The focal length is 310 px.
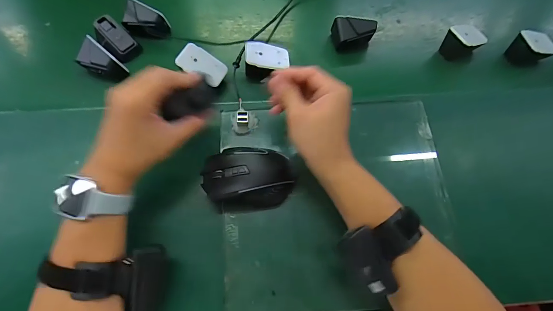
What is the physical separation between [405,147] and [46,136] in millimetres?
506

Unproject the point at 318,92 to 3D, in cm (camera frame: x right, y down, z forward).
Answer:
(4.7, -7.1, 35.2)

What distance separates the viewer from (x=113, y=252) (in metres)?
0.327

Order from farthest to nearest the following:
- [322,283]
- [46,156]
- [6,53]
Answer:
[6,53] → [46,156] → [322,283]

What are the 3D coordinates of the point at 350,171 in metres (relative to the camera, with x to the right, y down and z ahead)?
(0.080, 0.017, 0.337)

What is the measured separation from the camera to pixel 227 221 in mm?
396

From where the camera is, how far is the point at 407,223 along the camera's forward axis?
32.9 centimetres

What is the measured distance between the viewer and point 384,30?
53.6cm

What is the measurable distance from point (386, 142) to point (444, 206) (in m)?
0.118

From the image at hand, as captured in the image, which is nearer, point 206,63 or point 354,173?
point 354,173

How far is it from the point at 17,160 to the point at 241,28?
14.98 inches

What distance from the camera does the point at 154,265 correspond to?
1.111ft

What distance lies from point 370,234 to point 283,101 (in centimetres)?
17.7

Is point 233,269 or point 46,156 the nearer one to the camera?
point 233,269

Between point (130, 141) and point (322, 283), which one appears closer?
point (130, 141)

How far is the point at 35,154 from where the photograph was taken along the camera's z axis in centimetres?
42.8

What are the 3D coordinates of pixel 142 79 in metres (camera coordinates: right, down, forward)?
(-0.137, -0.077, 0.318)

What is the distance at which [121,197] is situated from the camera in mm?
325

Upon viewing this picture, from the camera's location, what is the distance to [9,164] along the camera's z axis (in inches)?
16.34

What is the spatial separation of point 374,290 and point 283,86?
24.2cm

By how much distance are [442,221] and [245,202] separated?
10.13 inches

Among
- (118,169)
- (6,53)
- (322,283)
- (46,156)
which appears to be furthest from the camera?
(6,53)

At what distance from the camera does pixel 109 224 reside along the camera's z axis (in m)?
0.319
